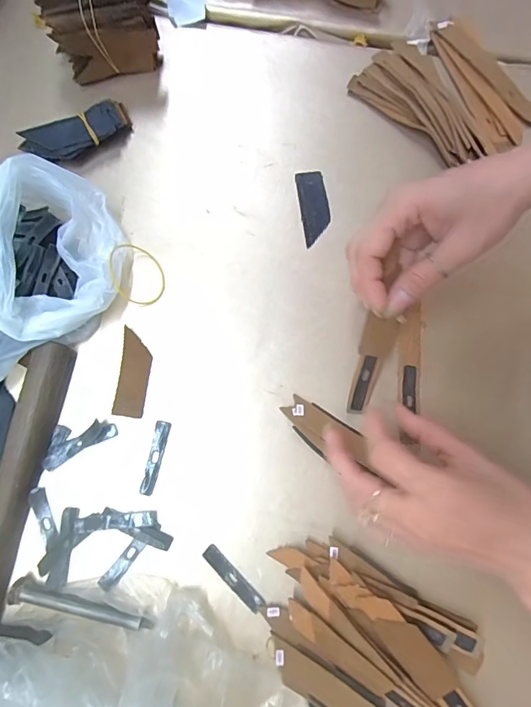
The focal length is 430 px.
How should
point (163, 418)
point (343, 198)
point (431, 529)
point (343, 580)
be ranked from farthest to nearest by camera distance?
point (343, 198) → point (163, 418) → point (343, 580) → point (431, 529)

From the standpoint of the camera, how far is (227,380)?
33.0 centimetres

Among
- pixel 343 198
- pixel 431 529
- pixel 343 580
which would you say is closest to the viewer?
pixel 431 529

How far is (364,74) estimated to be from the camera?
1.232 ft

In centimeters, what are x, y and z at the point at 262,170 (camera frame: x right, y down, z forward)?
(-0.2, -15.5, 36.7)

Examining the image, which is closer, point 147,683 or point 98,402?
point 147,683

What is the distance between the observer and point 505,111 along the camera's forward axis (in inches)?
14.76

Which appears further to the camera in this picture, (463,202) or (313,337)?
(313,337)

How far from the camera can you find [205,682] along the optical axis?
27.1 cm

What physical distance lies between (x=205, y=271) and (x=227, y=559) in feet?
0.704

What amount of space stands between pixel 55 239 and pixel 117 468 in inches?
7.08

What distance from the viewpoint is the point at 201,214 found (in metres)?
0.357

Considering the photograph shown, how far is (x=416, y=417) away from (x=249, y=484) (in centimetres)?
12.7

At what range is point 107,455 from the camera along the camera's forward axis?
1.038ft

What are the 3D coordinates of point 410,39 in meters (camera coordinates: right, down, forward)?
(0.132, -0.285, 0.393)

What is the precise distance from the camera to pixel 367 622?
0.916 ft

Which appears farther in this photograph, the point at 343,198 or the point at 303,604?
the point at 343,198

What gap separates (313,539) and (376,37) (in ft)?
1.425

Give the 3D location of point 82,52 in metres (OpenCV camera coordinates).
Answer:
(-0.146, -0.241, 0.346)

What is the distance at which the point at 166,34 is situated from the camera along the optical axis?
15.27 inches

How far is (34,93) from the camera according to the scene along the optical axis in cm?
39.9

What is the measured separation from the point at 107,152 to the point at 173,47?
11.8 centimetres

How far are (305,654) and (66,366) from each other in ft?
0.848
